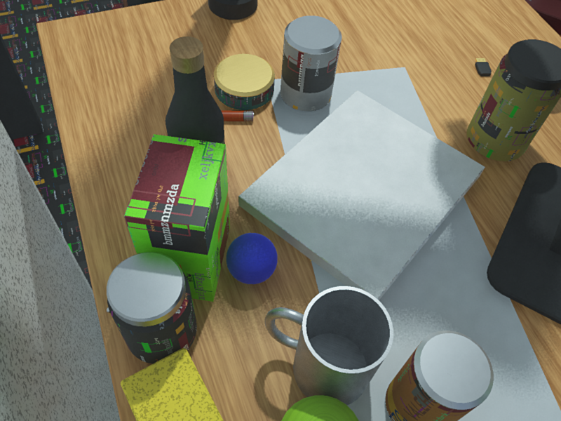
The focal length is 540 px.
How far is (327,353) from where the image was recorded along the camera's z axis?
0.571 m

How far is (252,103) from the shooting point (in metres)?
0.749

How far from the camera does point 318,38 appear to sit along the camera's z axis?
68.9 cm

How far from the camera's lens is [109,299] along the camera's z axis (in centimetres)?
47.7

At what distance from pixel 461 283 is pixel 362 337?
154 millimetres

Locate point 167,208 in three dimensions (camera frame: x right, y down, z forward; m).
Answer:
(-0.100, -0.002, 0.482)

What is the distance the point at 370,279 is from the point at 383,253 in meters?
0.038

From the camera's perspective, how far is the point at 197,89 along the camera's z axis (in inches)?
20.16

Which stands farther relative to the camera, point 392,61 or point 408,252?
point 392,61

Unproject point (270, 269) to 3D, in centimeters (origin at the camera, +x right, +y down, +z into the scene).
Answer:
(-1.1, 6.3, 58.5)

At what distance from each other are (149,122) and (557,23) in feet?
7.591

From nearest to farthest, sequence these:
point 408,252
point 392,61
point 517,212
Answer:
point 408,252
point 517,212
point 392,61

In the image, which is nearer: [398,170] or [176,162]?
[176,162]

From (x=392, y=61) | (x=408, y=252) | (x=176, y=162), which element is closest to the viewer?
(x=176, y=162)

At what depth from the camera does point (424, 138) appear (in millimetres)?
723

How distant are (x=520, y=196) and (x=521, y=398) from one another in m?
0.256

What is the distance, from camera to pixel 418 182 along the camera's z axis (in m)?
0.681

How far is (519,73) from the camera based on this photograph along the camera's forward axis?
625mm

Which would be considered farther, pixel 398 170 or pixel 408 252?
pixel 398 170

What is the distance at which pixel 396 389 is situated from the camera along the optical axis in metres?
0.505

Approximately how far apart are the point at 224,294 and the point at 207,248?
11.8 centimetres

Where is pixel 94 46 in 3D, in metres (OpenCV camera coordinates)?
(-0.281, -0.247, 0.821)

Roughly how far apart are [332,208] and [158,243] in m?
0.230
